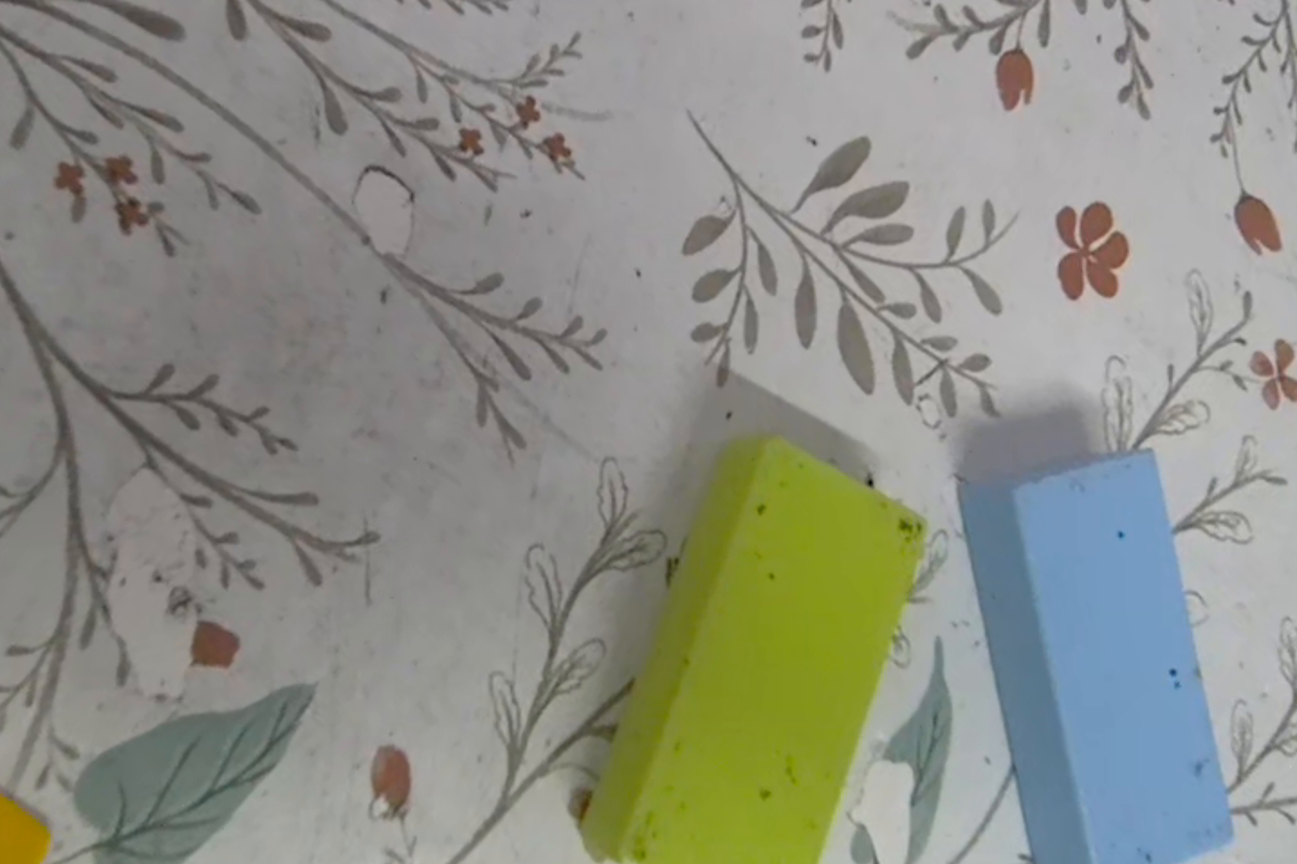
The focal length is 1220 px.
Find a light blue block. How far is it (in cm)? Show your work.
Location: (1068, 542)
Edges: (999, 695), (1195, 653)
Size in the image = sqrt((1195 - 999)^2 + (695 - 653)^2) = 200 px
Physical size ≈ 3.2 cm
Distance from the camera = focal length * physical size / size in the image = 1220 * 3.2 / 200 = 19.5 cm
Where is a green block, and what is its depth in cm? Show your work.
Location: (731, 760)
Edges: (657, 639), (866, 718)
Size in the image = sqrt((866 - 657)^2 + (718 - 639)^2) = 223 px
Physical size ≈ 3.2 cm
Distance from the camera = focal length * physical size / size in the image = 1220 * 3.2 / 223 = 17.5 cm
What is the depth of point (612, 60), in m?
0.190
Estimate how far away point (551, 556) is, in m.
0.180
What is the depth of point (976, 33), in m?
0.212
